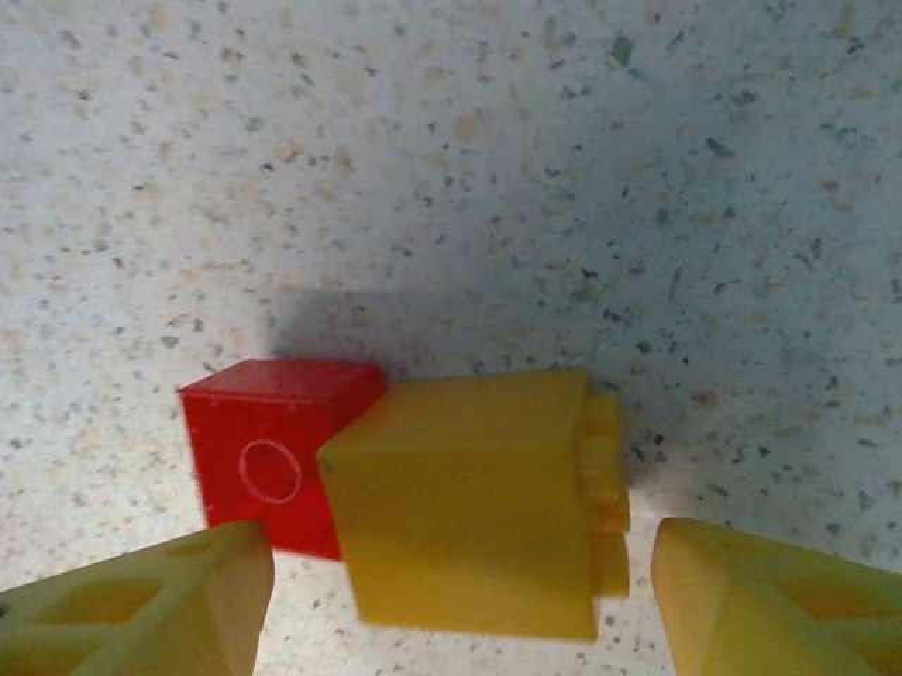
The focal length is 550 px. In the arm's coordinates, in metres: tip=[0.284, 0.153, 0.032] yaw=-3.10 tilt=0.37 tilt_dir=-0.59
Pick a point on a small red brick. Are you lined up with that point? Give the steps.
Small red brick: pixel (269, 451)
Going straight down, the gripper lands at: (461, 548)
Gap right in the image ≈ -0.034 m
Gap up in the image ≈ 0.013 m
Image right, in the arm's axes = (cos(yaw), sin(yaw)) = (cos(-3.10), sin(-3.10)) = (-0.999, -0.042)
Image up, in the arm's axes = (-sin(yaw), cos(yaw)) = (0.042, -0.999)
Move = gap right × image right + gap up × image up = -0.034 × (-0.999, -0.042) + 0.013 × (0.042, -0.999) = (0.035, -0.012) m
Target = tip + move = (0.284, 0.153) + (0.035, -0.012) = (0.319, 0.141) m
Distance to move = √(0.035² + (-0.012)²) = 0.037 m
Lined up (within 0.02 m)? 0.037 ≥ 0.02, so no
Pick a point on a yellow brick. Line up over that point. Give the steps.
Yellow brick: pixel (465, 499)
Going straight down, the gripper lands at: (461, 548)
Gap right in the image ≈ 0.005 m
Gap up in the image ≈ 0.015 m
Image right, in the arm's axes = (cos(yaw), sin(yaw)) = (cos(-3.10), sin(-3.10)) = (-0.999, -0.042)
Image up, in the arm's axes = (-sin(yaw), cos(yaw)) = (0.042, -0.999)
Move = gap right × image right + gap up × image up = 0.005 × (-0.999, -0.042) + 0.015 × (0.042, -0.999) = (-0.004, -0.015) m
Target = tip + move = (0.284, 0.153) + (-0.004, -0.015) = (0.280, 0.138) m
Distance to move = √((-0.004)² + (-0.015)²) = 0.016 m
Lined up before the move (within 0.02 m)? 0.016 < 0.02, so yes
